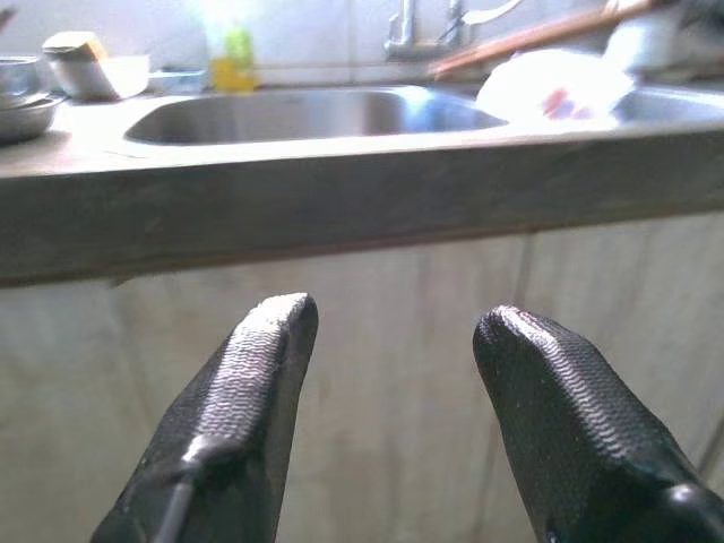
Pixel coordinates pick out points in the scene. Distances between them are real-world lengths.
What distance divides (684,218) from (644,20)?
0.552 m

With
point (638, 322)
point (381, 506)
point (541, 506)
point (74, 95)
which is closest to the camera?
point (541, 506)

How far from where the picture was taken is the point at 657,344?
0.570m

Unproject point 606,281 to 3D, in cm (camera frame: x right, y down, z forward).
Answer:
(26.4, 1.2, 49.8)

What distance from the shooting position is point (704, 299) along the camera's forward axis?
1.796 feet

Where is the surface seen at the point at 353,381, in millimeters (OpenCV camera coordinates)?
(-11, 119, 493)

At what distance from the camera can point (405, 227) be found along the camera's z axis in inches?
15.67

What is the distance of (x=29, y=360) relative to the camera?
41.2 cm

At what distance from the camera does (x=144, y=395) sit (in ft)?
1.490

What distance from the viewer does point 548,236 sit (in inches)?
17.69

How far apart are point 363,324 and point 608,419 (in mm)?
400

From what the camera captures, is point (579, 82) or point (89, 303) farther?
point (579, 82)

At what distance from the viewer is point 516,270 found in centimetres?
46.3

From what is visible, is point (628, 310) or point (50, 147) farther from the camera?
point (628, 310)

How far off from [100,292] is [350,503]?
0.409 m

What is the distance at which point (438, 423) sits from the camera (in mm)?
551

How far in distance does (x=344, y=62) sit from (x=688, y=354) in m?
0.722

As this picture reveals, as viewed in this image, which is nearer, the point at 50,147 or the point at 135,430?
the point at 50,147

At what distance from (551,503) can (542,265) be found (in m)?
0.428

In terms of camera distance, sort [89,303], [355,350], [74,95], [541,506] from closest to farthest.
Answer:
[541,506] < [89,303] < [355,350] < [74,95]

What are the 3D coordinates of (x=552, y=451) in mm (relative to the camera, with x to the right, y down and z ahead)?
(29, 28, 70)

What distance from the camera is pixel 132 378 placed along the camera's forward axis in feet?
1.450

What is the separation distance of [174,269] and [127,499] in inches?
14.16
